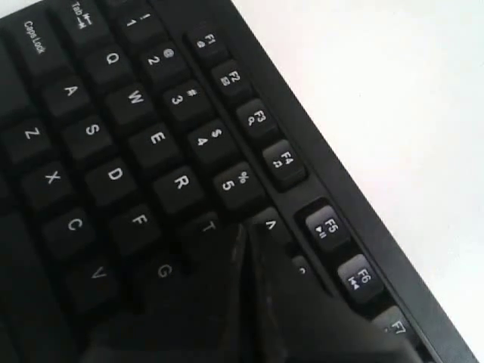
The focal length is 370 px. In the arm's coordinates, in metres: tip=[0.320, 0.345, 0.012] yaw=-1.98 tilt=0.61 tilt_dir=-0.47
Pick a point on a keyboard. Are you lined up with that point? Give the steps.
Keyboard: at (155, 131)
Spot straight below the gripper: (244, 270)
Error right in the picture ≈ -0.033 m
Error up in the picture ≈ 0.049 m
Picture right, in the arm's axes = (cos(yaw), sin(yaw)) = (cos(-1.98), sin(-1.98)) = (-0.398, -0.917)
Picture up, in the arm's axes = (-sin(yaw), cos(yaw)) = (0.917, -0.398)
Move = error right * picture right + error up * picture up = -0.033 * (-0.398, -0.917) + 0.049 * (0.917, -0.398) = (0.058, 0.011) m
Goal = tip + move = (0.320, 0.345) + (0.058, 0.011) = (0.378, 0.356) m
Length of the move = sqrt(0.058^2 + 0.011^2) = 0.059 m
Lined up (within 0.02 m)? 0.059 >= 0.02, so no
